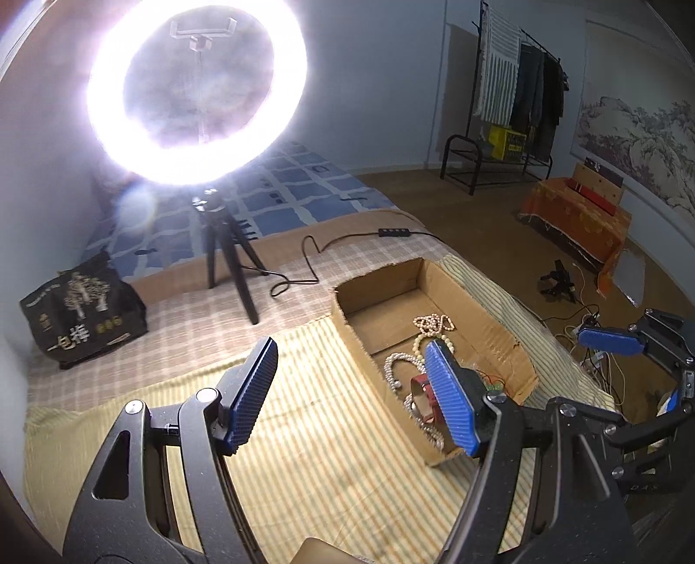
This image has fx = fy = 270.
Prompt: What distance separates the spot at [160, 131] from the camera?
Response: approximately 0.212 m

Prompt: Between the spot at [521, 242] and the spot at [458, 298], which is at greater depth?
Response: the spot at [521, 242]

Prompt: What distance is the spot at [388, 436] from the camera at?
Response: approximately 0.258 m

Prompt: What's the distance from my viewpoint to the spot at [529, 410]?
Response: approximately 0.066 m

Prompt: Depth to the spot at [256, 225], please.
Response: approximately 0.621 m

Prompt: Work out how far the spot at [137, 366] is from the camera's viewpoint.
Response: approximately 0.289 m

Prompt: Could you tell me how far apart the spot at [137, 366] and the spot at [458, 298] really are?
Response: approximately 0.489 m

